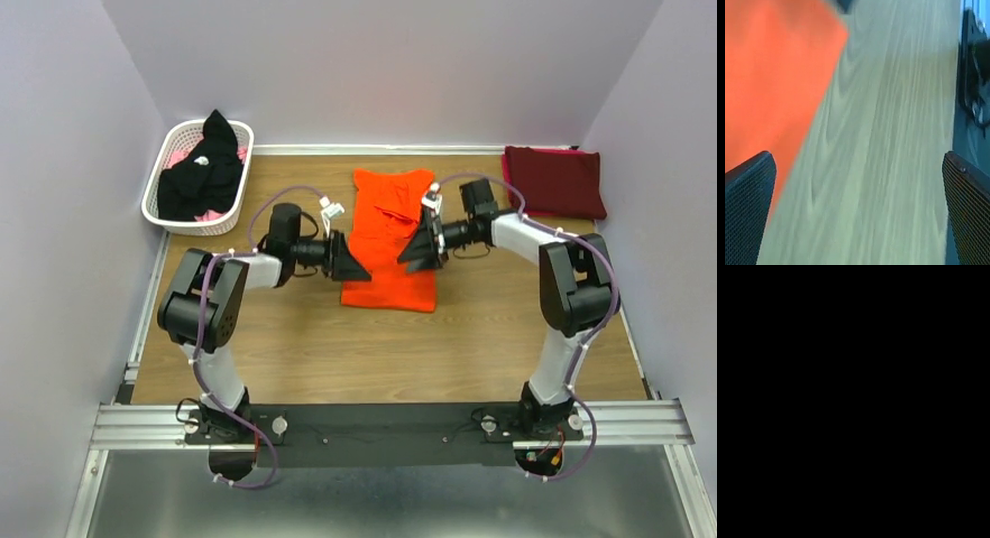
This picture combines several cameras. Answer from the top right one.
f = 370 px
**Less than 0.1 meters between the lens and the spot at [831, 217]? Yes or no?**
No.

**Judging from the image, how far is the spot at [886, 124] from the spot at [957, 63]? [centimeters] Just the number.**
22.9

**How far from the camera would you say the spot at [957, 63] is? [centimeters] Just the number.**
52.1

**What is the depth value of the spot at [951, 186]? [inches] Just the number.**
5.3

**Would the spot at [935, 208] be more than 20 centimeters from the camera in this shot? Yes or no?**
Yes.

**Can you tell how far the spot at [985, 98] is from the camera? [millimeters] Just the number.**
533

